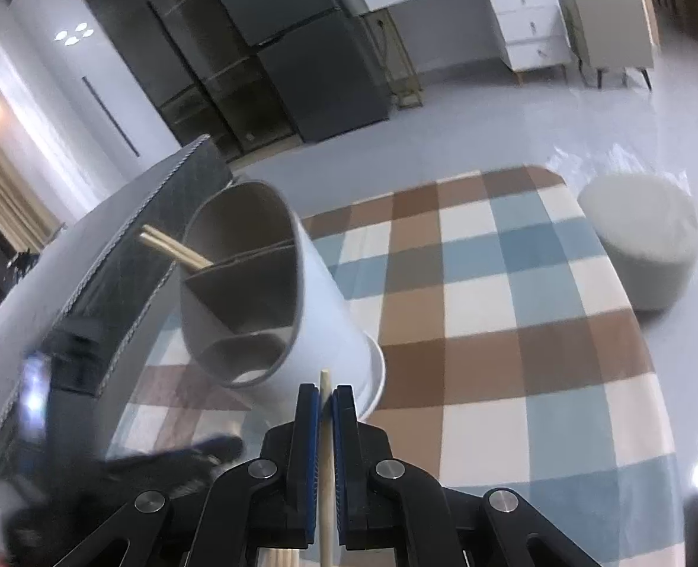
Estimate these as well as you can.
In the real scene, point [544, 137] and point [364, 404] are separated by 129 centimeters, point to point.
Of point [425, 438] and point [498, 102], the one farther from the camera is point [498, 102].
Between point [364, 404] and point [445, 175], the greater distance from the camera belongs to point [445, 175].
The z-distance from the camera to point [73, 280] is 70 centimeters.
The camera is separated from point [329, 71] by 161 centimeters.
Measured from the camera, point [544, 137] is 114 centimeters away.
